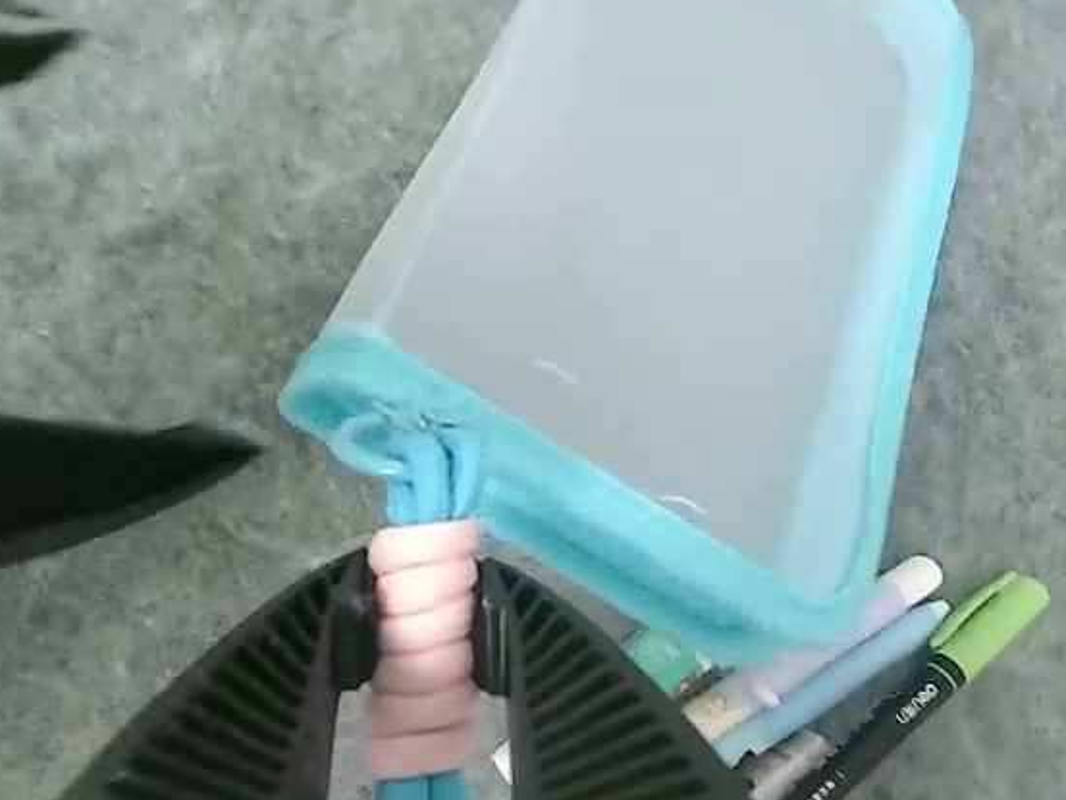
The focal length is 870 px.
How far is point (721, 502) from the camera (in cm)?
25.6
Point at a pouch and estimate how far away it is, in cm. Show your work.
Pixel: (675, 274)
Endpoints: (379, 232), (918, 341)
Span in the image = sqrt((918 - 379)^2 + (341 - 232)^2) = 550 px
Actual span: about 16.9 cm
Depth = focal length * actual span / span in the image = 870 * 16.9 / 550 = 26.7 cm
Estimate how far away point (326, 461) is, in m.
0.250
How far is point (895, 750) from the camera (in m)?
0.259
